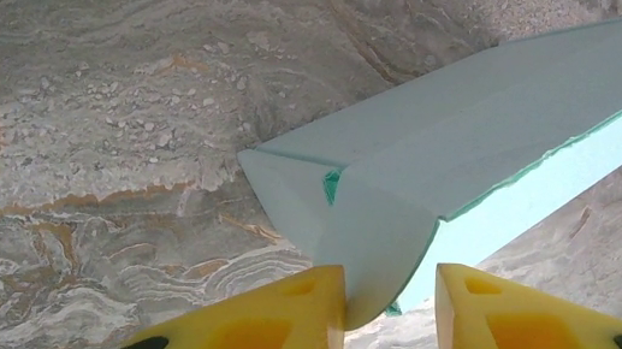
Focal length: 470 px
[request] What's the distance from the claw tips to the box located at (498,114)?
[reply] Roughly 5.3 cm
